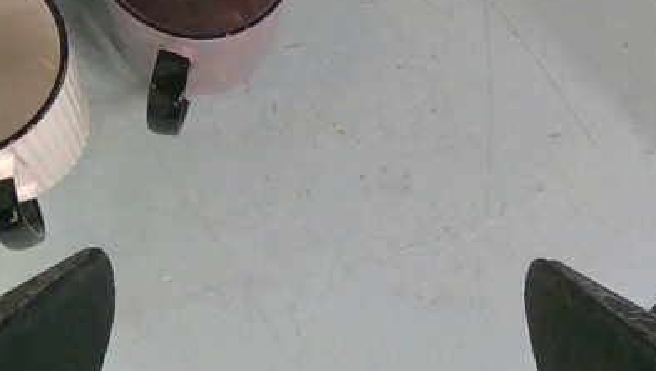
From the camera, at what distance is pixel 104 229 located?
14.44 inches

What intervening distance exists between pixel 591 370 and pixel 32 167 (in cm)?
26.4

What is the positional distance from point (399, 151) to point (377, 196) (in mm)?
30

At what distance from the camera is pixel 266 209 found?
386 mm

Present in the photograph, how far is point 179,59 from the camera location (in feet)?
1.024

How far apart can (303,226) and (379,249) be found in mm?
43

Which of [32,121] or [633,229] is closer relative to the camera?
[32,121]

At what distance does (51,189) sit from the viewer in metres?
0.366

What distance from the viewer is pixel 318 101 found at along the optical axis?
0.406m

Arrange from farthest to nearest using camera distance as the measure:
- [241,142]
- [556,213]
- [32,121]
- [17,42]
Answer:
1. [556,213]
2. [241,142]
3. [17,42]
4. [32,121]

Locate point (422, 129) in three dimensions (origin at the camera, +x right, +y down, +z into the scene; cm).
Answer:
(5.4, -3.2, 41.5)

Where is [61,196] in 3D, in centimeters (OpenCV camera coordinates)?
(-13.7, 0.6, 36.6)

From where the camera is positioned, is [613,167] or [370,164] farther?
[613,167]

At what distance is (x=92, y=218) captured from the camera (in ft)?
1.203

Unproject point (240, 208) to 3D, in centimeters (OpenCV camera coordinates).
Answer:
(-4.7, 1.2, 38.3)

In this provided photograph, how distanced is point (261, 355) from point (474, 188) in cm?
15.2

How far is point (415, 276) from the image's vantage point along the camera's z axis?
0.394 meters

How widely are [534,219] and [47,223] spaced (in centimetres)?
26.7

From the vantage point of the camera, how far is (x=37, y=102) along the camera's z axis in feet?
1.202

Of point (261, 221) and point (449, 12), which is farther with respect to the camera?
point (449, 12)

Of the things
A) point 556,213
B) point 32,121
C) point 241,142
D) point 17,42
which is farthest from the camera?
point 556,213

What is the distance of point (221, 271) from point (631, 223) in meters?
0.243

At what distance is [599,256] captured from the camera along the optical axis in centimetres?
41.9
